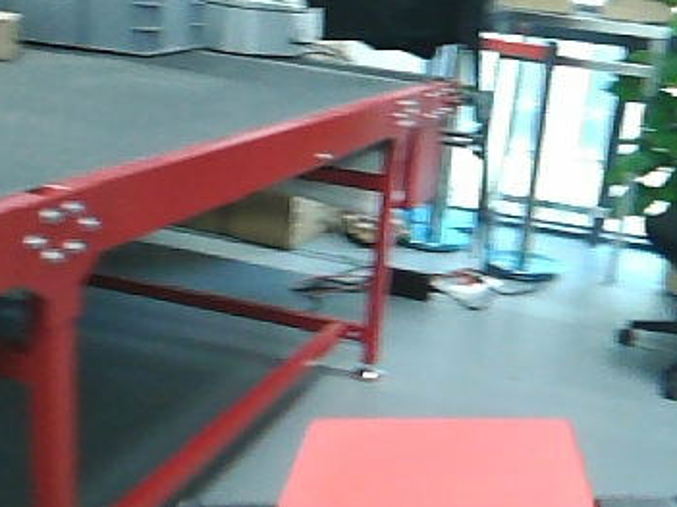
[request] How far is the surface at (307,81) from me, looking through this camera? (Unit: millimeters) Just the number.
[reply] 2505
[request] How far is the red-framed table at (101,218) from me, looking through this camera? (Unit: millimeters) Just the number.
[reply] 1318
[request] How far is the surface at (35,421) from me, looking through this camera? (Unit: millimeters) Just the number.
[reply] 1297
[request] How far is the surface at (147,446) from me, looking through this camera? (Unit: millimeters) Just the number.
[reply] 2245
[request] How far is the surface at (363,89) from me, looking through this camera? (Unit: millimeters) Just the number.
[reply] 2451
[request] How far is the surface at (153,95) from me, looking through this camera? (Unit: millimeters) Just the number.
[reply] 2033
